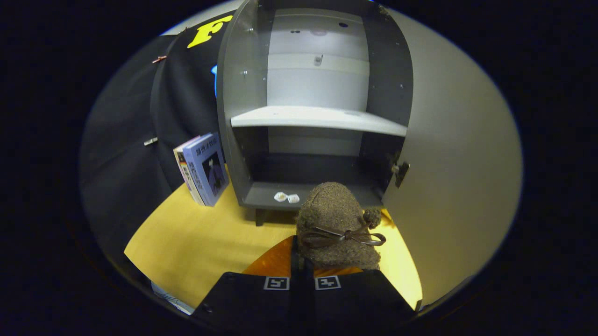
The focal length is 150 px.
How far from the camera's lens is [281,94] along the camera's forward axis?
436 millimetres

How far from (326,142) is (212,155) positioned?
39.5 cm

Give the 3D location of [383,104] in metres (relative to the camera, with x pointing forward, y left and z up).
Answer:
(0.331, -0.218, 0.215)

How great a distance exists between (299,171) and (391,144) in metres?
0.26

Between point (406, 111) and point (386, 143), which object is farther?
point (386, 143)

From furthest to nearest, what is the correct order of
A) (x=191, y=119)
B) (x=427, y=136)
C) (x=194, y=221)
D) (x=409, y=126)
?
(x=191, y=119) → (x=194, y=221) → (x=409, y=126) → (x=427, y=136)

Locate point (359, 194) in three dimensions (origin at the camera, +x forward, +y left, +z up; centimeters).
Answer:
(35.1, -13.8, -5.8)

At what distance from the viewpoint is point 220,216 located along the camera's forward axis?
0.42 m

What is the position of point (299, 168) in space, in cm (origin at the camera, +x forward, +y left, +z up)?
(44.9, 1.0, 1.8)

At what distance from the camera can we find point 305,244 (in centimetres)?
11.3

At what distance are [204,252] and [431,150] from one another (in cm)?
55.7

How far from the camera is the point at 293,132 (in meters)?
0.50

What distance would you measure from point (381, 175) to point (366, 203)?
0.312 ft

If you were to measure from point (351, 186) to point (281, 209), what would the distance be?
18.9 cm

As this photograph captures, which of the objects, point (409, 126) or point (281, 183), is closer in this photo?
point (409, 126)

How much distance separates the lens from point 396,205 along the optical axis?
0.26 metres

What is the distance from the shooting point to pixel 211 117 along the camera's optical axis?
58.6 cm

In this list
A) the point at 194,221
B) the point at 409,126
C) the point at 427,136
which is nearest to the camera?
the point at 427,136

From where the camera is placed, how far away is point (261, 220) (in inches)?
16.22

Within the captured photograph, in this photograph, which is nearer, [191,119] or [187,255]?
[187,255]

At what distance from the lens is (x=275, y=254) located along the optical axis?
106mm

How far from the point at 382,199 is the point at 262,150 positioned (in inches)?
14.57

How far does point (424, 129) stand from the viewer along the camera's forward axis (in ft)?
0.58
